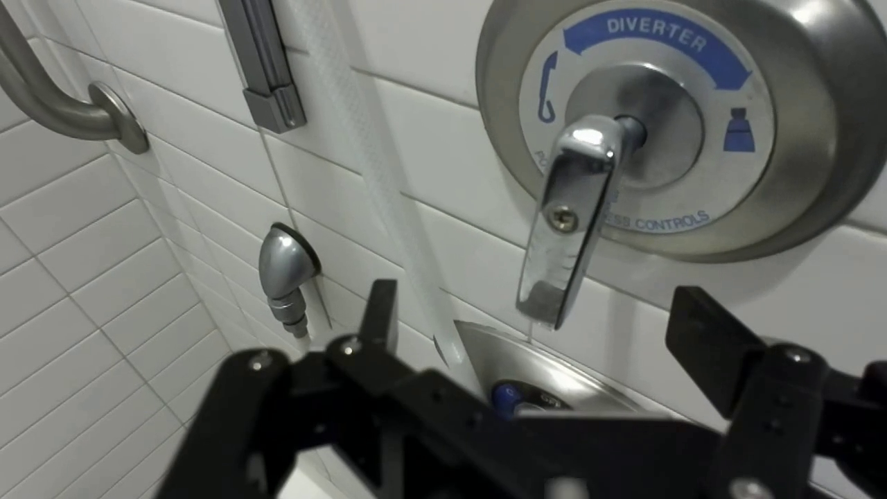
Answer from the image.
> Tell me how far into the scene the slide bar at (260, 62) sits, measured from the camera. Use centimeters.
29.1 cm
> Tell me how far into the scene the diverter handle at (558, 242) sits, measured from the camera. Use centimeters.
15.6 cm
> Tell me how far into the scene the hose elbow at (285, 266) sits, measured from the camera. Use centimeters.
45.7 cm
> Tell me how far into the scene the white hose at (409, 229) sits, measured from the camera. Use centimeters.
31.9 cm
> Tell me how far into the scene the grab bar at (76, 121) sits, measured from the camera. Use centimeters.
50.2 cm
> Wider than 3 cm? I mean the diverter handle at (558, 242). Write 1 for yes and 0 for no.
0
